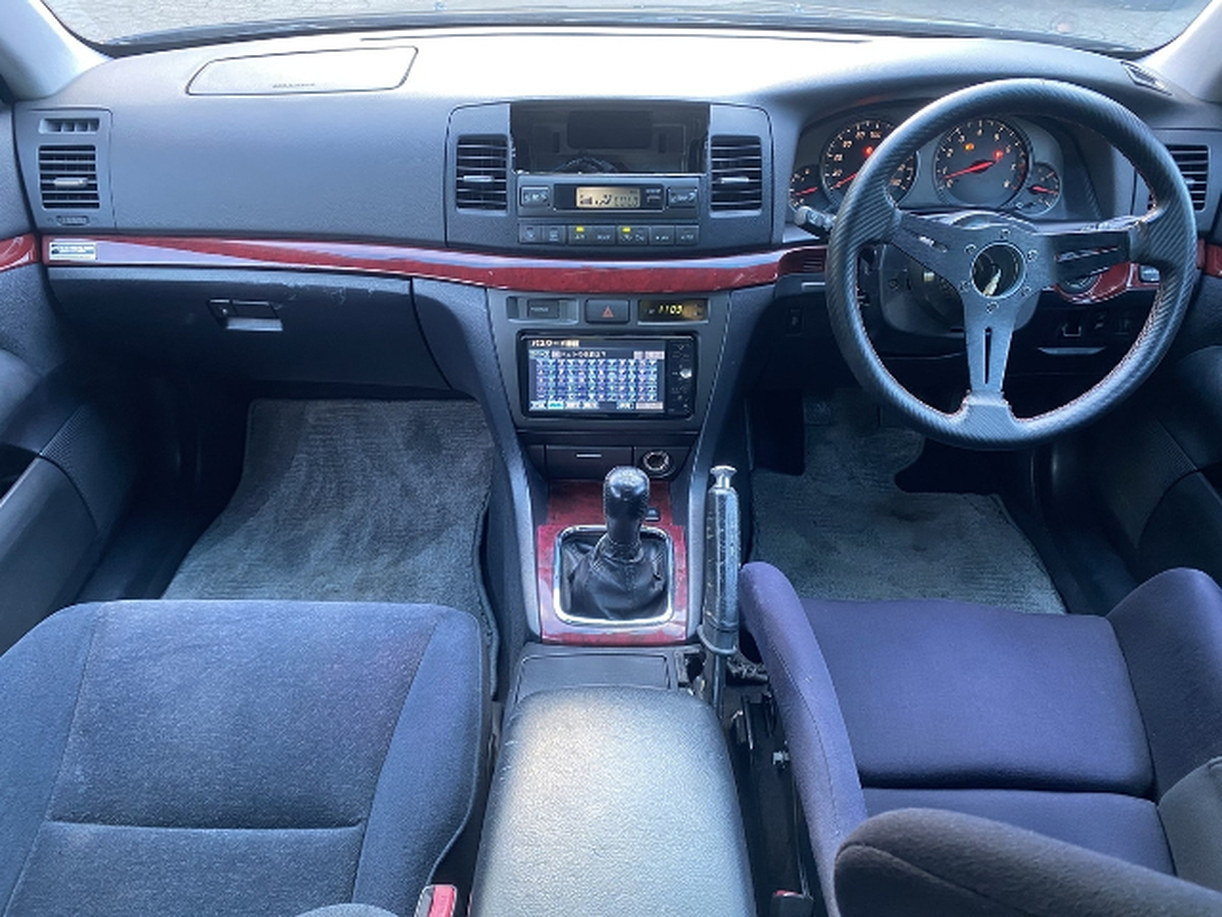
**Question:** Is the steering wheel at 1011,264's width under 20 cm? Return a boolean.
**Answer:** false

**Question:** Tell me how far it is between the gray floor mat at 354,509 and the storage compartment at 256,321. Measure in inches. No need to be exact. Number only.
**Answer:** 14

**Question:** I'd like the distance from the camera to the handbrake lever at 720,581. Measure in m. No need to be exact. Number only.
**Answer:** 1.32

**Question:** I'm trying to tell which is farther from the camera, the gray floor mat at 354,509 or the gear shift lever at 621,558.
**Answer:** gray floor mat

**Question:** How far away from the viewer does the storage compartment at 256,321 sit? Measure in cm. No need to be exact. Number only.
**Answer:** 169

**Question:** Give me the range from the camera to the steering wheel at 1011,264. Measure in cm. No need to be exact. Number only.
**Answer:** 140

